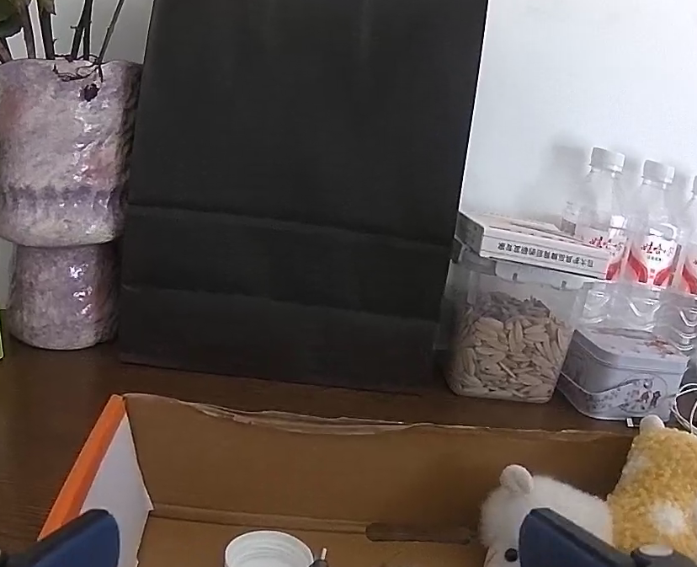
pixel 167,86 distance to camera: 44cm
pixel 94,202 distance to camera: 46cm
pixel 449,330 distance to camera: 53cm
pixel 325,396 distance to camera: 49cm
